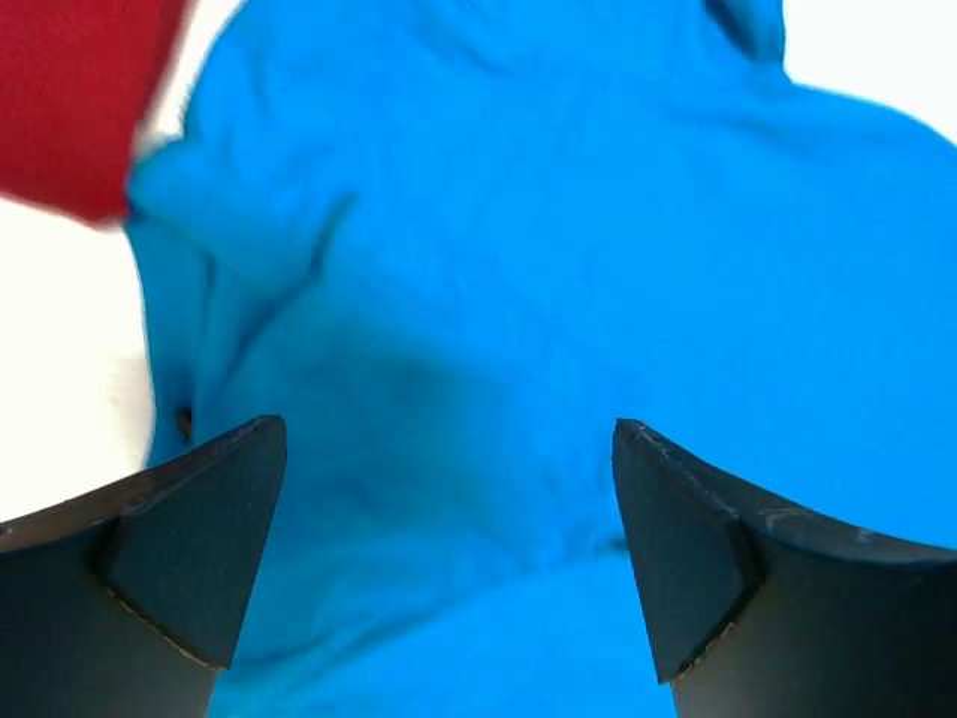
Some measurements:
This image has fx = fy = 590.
Q: Where would you grab the red t-shirt @ (75, 90), its left or right side, to pull it in toward the middle of the image?
A: right
Q: If arms enter from the left and right edges of the photo and the nearer arm always does the grasp, should the left arm take the red t-shirt @ (75, 90)?
A: yes
